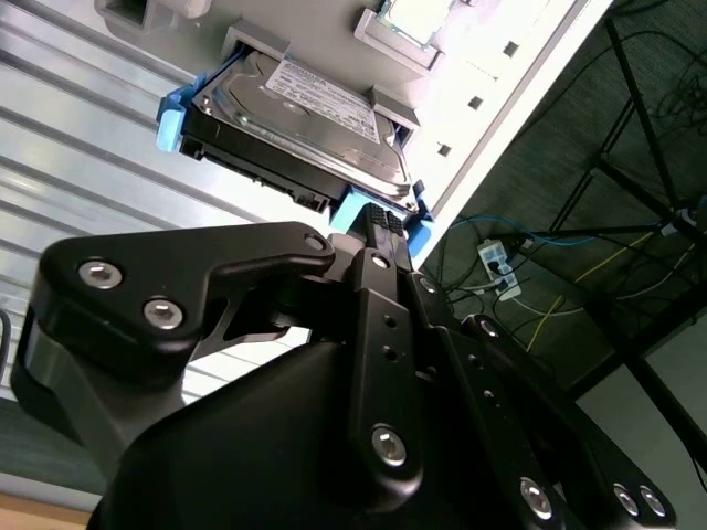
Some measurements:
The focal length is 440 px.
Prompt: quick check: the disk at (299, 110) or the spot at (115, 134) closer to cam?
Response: disk at (299, 110)

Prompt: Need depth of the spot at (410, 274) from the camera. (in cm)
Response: 13.4

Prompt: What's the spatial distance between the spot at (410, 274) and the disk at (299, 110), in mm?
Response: 108

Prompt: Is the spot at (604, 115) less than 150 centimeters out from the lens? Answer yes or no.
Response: Yes

